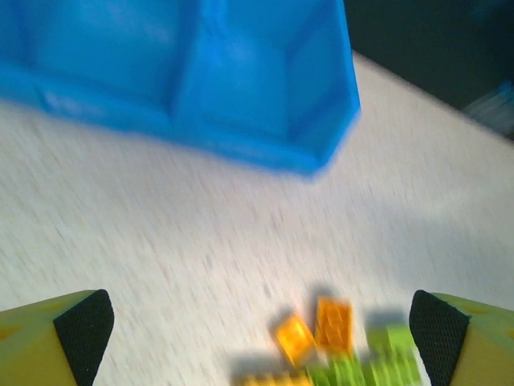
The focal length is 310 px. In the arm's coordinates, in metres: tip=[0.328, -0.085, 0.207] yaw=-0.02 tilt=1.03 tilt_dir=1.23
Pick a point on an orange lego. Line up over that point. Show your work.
Orange lego: pixel (332, 333)
Spot straight below the gripper: (148, 333)
Offset right in the picture ≈ 0.166 m
Offset up in the picture ≈ 0.005 m
Picture right, in the arm's axes = (cos(yaw), sin(yaw)) = (cos(-0.02), sin(-0.02)) = (1.000, -0.020)
Picture up, in the arm's axes = (-sin(yaw), cos(yaw)) = (0.020, 1.000)
Move = offset right × picture right + offset up × picture up = 0.166 × (1.000, -0.020) + 0.005 × (0.020, 1.000) = (0.166, 0.002) m
Target = tip + move = (0.328, -0.085) + (0.166, 0.002) = (0.494, -0.083) m
Length of the move = √(0.166² + 0.002²) = 0.166 m
Lined up before the move (within 0.02 m)? 0.166 ≥ 0.02, so no
